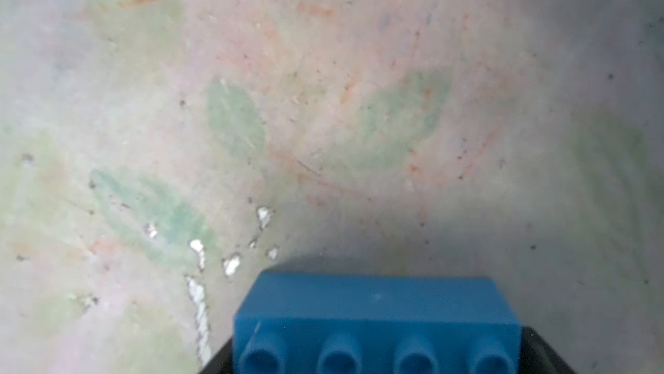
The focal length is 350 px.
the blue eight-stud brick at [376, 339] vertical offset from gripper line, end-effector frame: up 0.018 metres
